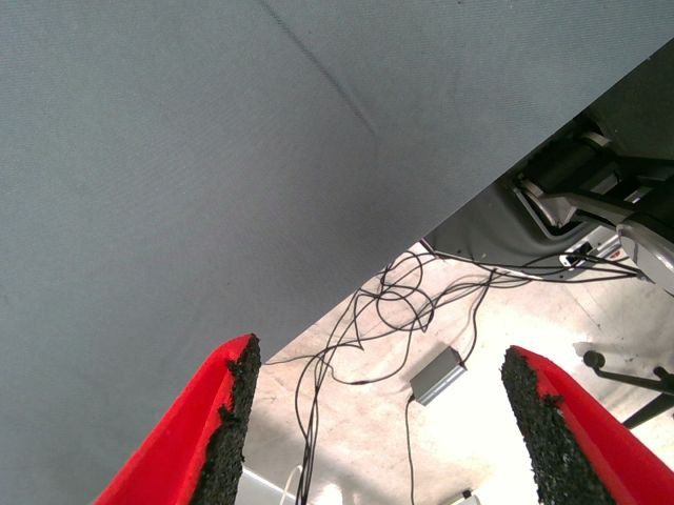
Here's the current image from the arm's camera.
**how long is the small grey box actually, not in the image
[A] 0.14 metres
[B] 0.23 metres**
B

